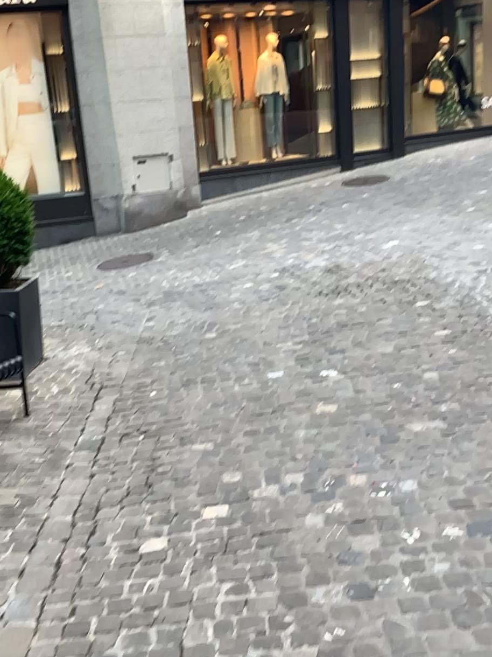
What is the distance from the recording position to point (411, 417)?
4.22m

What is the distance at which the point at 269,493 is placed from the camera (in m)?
3.57

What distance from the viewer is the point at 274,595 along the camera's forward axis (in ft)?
9.22

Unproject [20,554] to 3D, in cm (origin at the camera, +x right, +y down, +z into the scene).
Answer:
(-87, 87, 332)

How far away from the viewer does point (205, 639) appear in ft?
8.57

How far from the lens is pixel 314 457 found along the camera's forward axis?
3888mm

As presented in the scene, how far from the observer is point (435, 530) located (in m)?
3.08

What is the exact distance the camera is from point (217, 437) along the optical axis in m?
4.30

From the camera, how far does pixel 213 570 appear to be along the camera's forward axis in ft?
9.88

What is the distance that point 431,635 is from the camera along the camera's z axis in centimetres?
249
